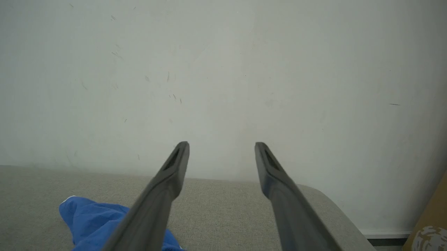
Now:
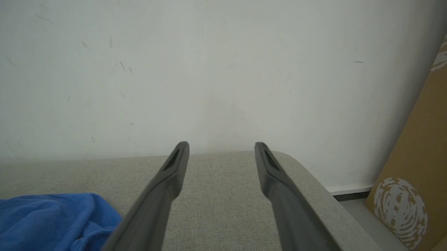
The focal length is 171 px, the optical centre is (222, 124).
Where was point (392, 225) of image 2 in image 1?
out of view
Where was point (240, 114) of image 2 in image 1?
[273, 146]
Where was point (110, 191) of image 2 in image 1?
hidden
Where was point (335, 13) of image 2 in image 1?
[370, 59]
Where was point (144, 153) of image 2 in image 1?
hidden
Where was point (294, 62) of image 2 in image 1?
[329, 101]
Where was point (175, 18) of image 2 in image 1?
[224, 60]
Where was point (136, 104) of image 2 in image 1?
[180, 130]
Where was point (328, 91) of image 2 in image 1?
[363, 130]
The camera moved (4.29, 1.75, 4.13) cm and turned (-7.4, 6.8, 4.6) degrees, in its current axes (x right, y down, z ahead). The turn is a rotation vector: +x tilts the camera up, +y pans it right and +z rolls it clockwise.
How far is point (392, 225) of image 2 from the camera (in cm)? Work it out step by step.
Same point in image 1: out of view, so can't triangulate
Depth by eye ≈ 57.1 cm
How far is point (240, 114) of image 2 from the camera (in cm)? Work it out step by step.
Same point in image 1: (273, 146)
Lens distortion: small
With the camera's turn undone = (273, 146) rotated by (7.4, -6.8, -4.6) degrees = (252, 120)
Shift in x = 252 - 240 = 12 px
Pixels from centre = 252 - 222 = 30 px
Depth = (focal length * move right - pixels from centre * move ahead) / shift = (171 * 4.29 - 30 * 4.13) / 12 = (733.59 - 123.9) / 12 = 609.69 / 12 = 50.8 cm
